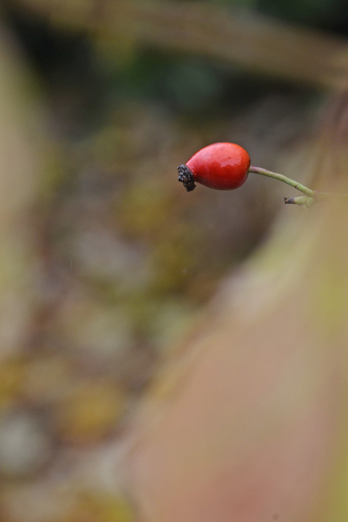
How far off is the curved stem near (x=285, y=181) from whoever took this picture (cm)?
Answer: approx. 18.7cm
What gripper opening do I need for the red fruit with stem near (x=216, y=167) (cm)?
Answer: approx. 1.3cm
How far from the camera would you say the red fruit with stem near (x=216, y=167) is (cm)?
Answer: approx. 19.3cm
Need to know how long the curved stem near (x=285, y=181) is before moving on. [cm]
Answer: approx. 1.9cm
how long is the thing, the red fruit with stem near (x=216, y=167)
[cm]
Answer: approx. 2.0cm
